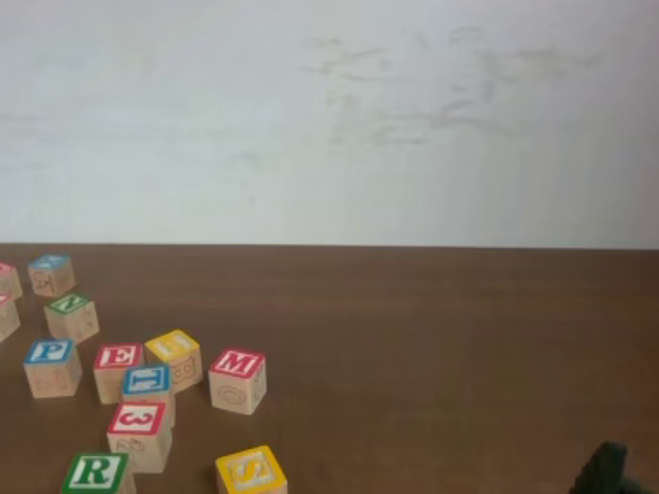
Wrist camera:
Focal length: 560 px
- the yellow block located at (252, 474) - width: 29mm.
